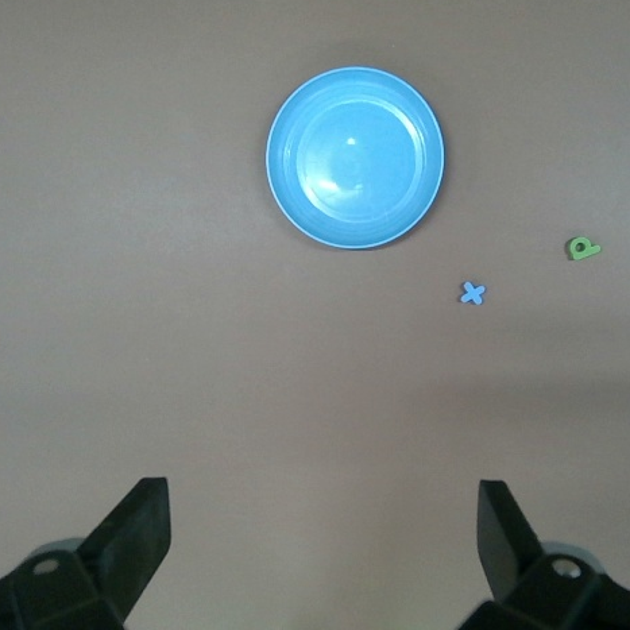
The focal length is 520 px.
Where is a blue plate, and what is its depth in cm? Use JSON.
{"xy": [355, 159], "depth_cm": 60.2}
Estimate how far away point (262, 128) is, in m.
0.61
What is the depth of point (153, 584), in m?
0.67
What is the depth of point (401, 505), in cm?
64.7
